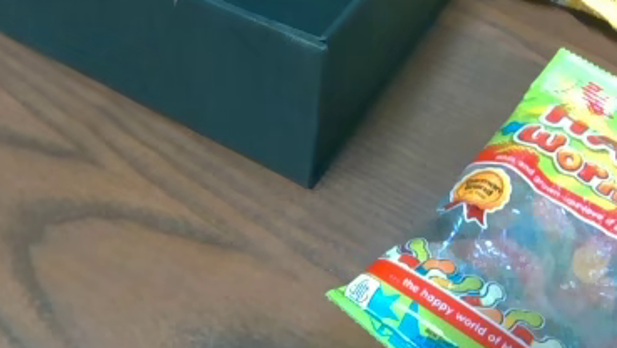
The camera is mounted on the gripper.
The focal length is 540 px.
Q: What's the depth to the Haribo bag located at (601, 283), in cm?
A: 20.5 cm.
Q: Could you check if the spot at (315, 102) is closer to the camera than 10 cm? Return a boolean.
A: False
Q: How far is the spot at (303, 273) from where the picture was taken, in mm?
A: 217 mm.
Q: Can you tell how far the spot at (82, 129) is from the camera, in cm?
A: 25.4 cm.
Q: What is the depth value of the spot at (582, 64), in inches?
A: 11.2 in.
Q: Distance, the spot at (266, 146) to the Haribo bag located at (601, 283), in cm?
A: 13.9 cm.
